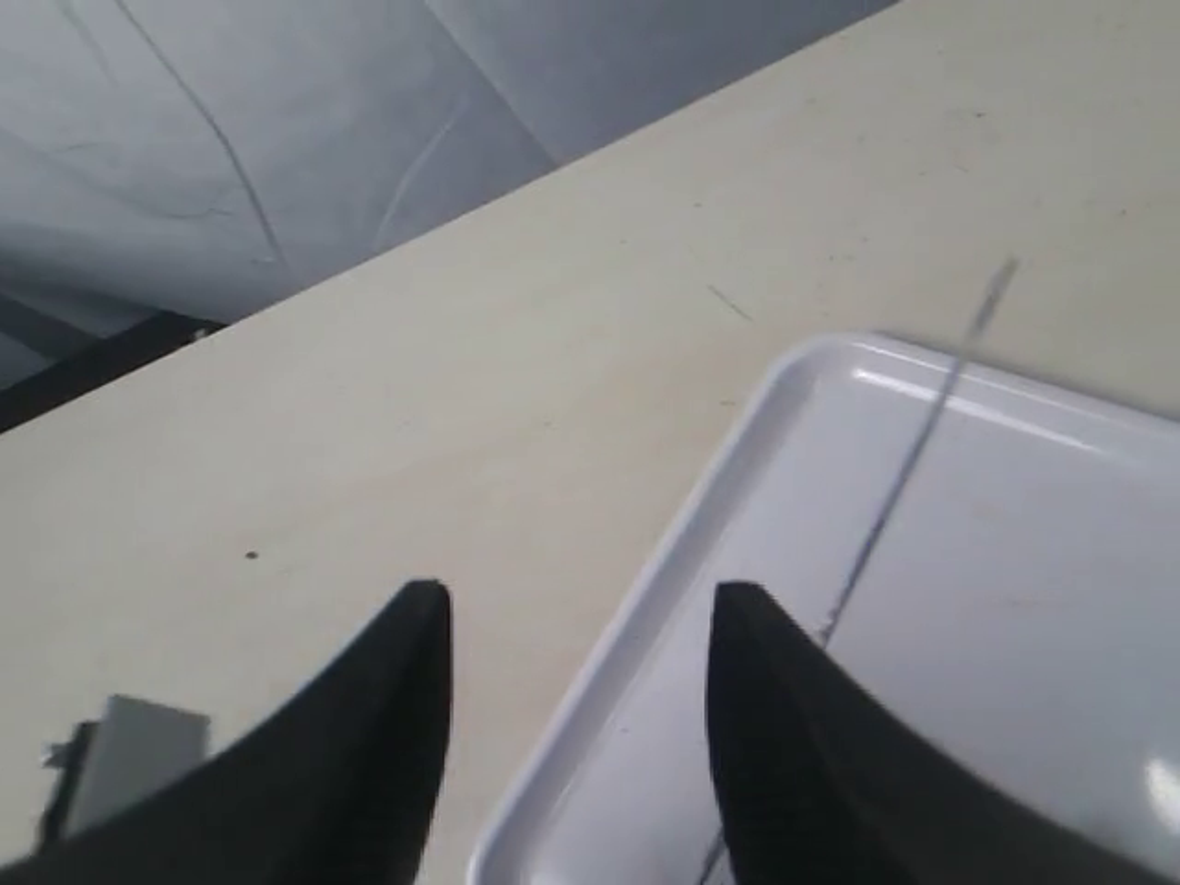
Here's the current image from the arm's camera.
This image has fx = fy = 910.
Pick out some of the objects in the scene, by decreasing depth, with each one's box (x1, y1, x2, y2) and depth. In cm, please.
1. gray metal block: [426, 0, 892, 162], 60.5 cm
2. white plastic tray: [468, 337, 1180, 885], 28.2 cm

